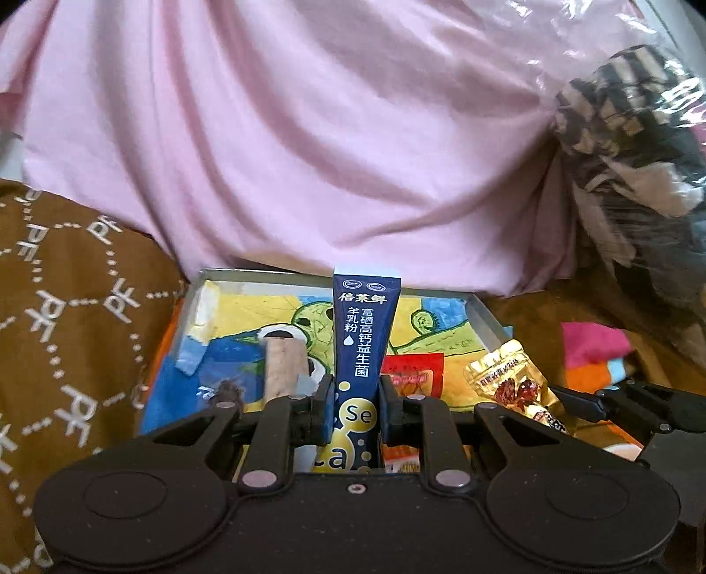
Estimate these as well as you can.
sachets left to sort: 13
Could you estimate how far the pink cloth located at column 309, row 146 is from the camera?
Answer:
33.2 centimeters.
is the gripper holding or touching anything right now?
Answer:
Yes, it has a dark blue stick sachet with Chinese writing between its jaws.
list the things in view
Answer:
Black gripper, blue stick sachet, painted tray, red packet, gold packet, pink cloth, brown patterned fabric and a clear plastic bag with dark stuff inside.
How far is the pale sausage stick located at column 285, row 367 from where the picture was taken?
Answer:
25.5 centimeters.
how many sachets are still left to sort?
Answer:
13 sachets
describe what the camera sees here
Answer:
A black gripper holds a blue stick sachet upright in front of a colourfully painted tray with small packets in it, with brown patterned fabric and a pink cloth behind.
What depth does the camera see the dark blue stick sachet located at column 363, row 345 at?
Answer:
13.7 centimeters.
